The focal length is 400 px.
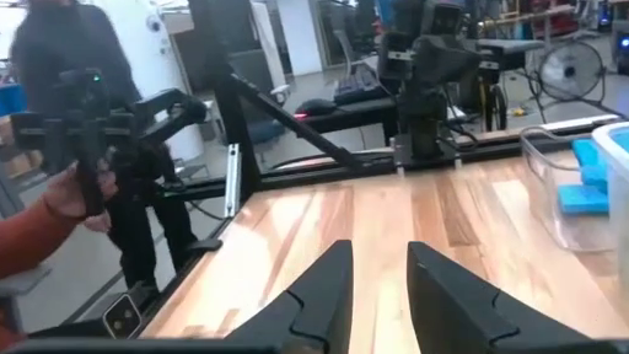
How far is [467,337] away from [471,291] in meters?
0.010

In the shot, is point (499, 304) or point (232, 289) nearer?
point (499, 304)

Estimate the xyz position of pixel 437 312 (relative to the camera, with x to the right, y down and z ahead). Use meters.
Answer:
(0.025, 0.027, 0.078)

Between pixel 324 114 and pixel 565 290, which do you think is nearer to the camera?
pixel 565 290

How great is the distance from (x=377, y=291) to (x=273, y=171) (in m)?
0.379

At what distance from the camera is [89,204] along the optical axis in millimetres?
560

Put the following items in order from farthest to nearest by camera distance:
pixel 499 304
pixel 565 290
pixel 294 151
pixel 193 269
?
pixel 294 151
pixel 193 269
pixel 565 290
pixel 499 304

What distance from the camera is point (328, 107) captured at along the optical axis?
2.646 feet

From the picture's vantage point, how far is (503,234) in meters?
0.475

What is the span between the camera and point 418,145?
68.2 cm

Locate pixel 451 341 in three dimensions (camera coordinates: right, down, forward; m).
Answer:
(0.025, 0.030, 0.072)

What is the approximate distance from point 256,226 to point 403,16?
383mm

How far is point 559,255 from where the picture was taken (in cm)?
41.8

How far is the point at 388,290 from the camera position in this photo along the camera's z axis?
0.431m

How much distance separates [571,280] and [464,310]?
403 millimetres

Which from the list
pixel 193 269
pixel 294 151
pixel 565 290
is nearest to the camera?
pixel 565 290

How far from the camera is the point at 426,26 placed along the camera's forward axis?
0.566m

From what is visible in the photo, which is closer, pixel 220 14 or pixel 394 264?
pixel 394 264

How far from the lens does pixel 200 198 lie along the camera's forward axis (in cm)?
68.2

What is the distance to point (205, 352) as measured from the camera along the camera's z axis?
0.036 metres

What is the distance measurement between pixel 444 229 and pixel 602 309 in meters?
0.202

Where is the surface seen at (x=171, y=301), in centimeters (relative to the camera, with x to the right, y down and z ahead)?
(-17.4, 15.2, 49.4)
